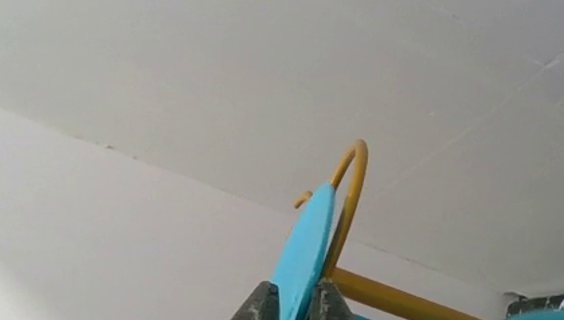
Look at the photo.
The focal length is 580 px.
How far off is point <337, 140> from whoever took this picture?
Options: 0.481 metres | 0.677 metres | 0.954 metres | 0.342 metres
0.481 metres
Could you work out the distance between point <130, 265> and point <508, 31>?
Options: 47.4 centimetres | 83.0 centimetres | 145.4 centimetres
47.4 centimetres
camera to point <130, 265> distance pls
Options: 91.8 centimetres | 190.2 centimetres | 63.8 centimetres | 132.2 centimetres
63.8 centimetres
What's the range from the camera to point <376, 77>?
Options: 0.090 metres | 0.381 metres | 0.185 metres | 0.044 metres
0.381 metres
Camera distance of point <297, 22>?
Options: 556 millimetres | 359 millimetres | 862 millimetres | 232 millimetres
359 millimetres
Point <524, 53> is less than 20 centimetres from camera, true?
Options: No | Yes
No
